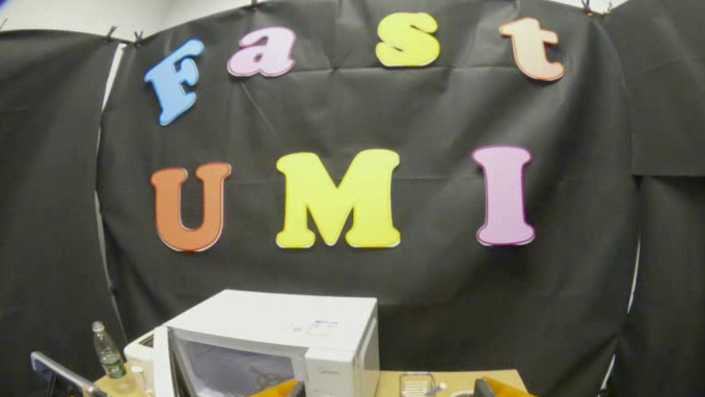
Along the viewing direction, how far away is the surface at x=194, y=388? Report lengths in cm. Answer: 55.8cm
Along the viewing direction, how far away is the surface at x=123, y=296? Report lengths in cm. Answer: 100.1cm
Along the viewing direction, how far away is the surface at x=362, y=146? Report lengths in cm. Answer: 94.7cm
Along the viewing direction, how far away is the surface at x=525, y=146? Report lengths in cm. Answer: 82.7cm
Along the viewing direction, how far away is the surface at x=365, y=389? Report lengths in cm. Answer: 53.4cm
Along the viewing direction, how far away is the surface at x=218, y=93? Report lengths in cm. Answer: 99.3cm
